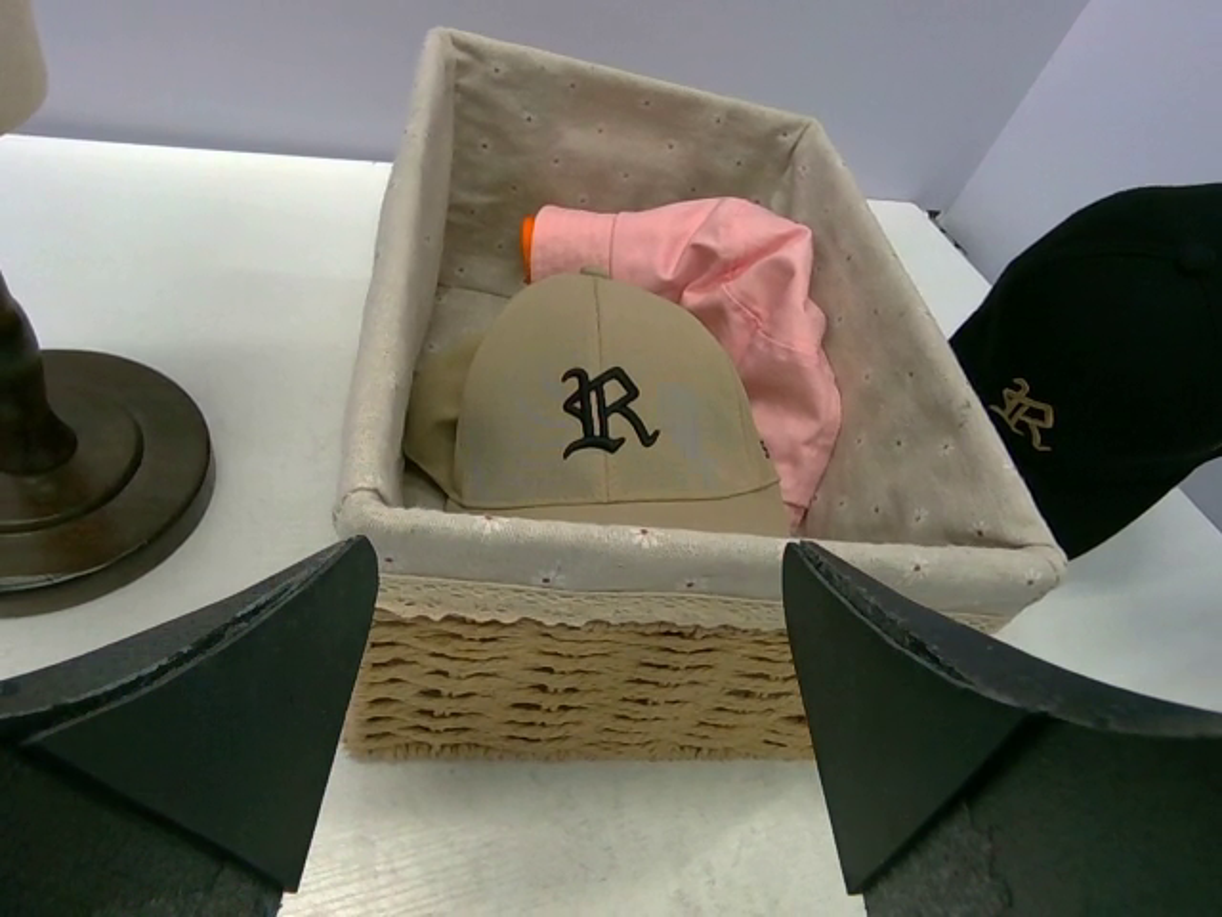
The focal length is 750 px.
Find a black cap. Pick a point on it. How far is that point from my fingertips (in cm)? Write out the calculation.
Where the fingertips would meet: at (581, 553), depth ≈ 14.9 cm
Black cap: at (1089, 354), depth ≈ 42.0 cm
Ahead = object depth - fingertip depth = 42.0 - 14.9 = 27.1 cm
Right of the fingertips ≈ 27.7 cm
Down from the fingertips ≈ -8.1 cm
Straight-line distance = √(ahead² + right² + down²) = √(27.1² + 27.7² + (-8.1)²) = 39.6 cm
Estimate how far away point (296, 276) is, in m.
0.524
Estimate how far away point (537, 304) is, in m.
0.382
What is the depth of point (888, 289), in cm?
37.8
